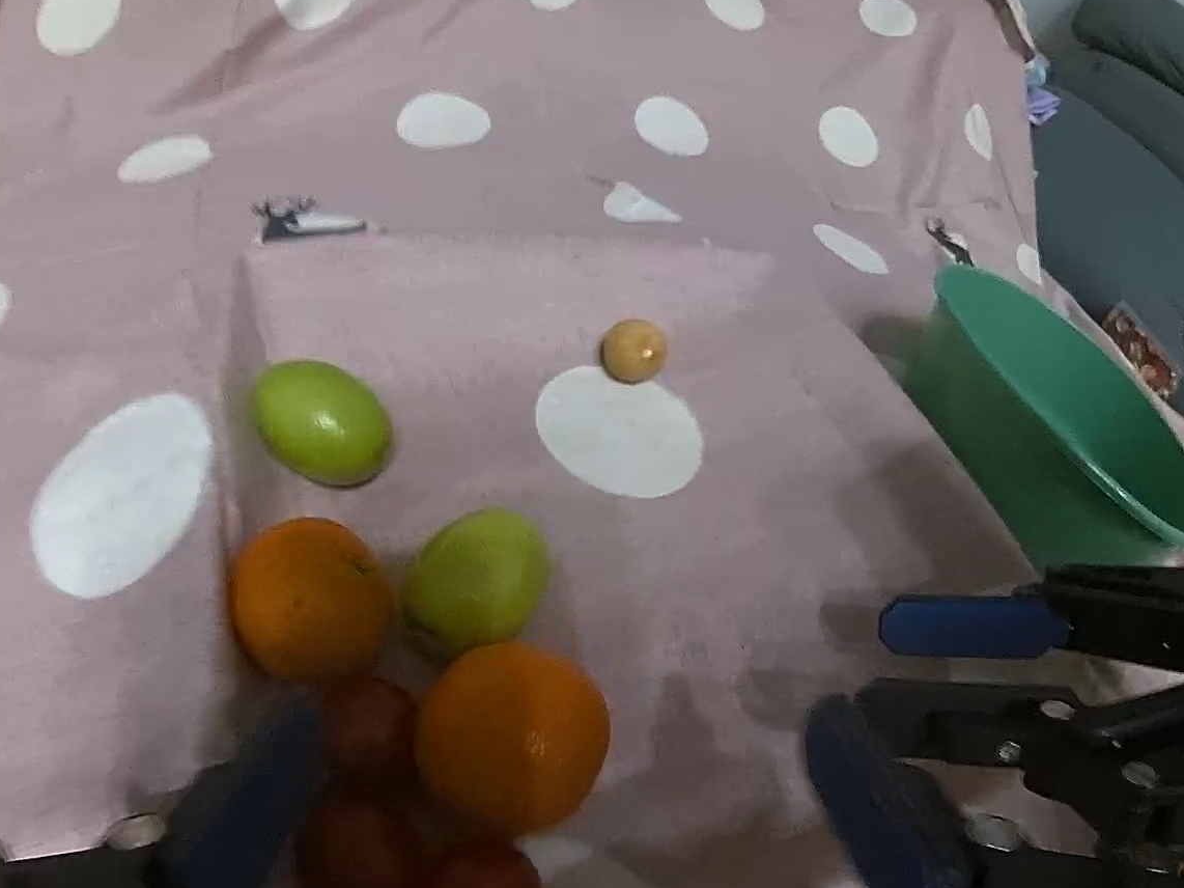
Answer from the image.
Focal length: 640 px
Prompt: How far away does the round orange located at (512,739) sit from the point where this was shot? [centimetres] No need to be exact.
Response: 13 cm.

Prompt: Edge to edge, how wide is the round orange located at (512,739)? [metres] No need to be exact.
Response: 0.04 m.

